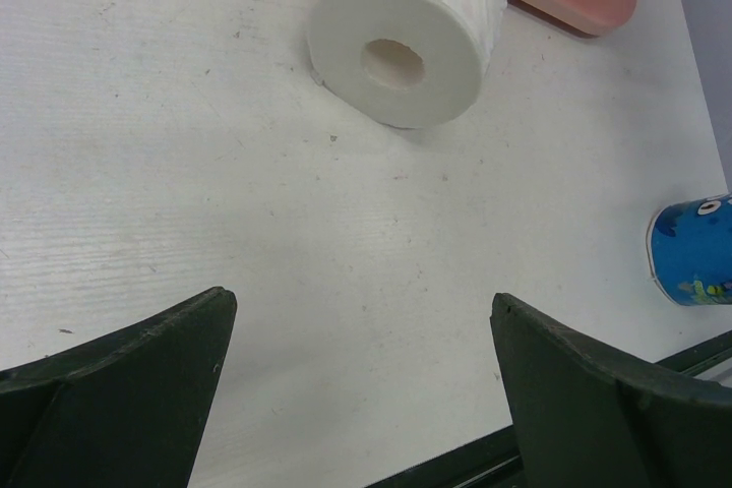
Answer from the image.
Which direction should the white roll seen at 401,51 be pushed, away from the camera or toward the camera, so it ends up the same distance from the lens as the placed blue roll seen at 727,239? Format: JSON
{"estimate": "away from the camera"}
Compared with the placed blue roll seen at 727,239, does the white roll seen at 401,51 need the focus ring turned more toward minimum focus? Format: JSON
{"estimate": "yes"}
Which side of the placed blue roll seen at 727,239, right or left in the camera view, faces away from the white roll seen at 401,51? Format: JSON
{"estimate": "right"}
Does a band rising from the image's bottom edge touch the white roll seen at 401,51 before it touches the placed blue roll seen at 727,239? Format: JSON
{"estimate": "no"}
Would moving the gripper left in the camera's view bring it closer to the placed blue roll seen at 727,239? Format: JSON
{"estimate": "no"}
